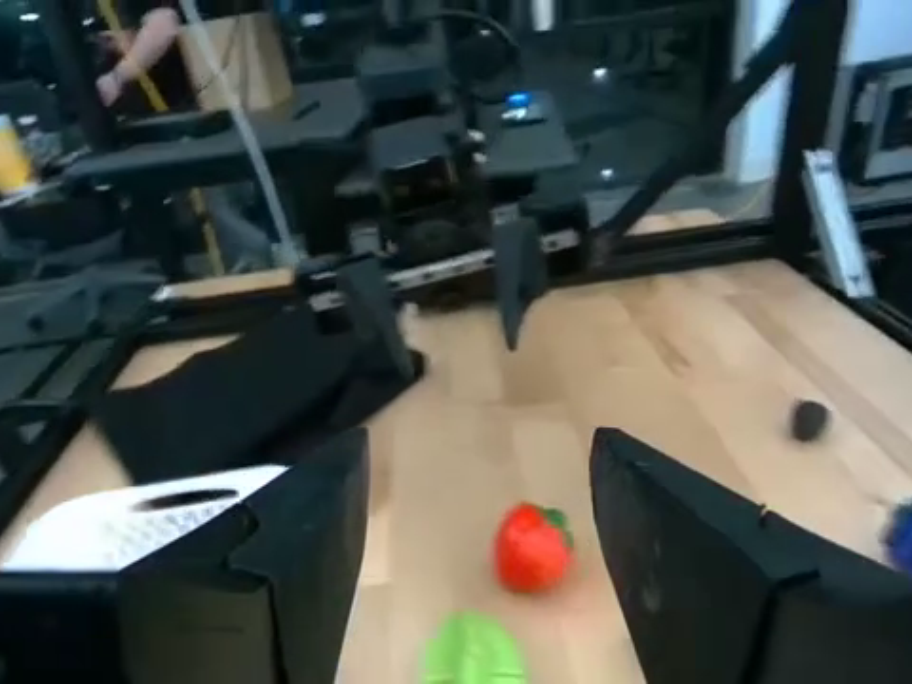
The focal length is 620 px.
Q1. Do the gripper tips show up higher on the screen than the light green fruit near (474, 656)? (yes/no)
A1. Yes.

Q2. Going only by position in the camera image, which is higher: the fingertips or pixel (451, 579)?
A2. The fingertips.

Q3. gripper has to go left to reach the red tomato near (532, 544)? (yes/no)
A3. No.

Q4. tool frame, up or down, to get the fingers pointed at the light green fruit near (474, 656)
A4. Down.

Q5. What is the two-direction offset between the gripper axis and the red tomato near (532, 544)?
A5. Right: 4.6 centimetres / down: 15.8 centimetres.

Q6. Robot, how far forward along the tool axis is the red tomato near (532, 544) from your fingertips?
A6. 18.0 centimetres.

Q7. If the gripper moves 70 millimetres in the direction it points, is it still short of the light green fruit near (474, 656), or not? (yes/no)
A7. Yes.

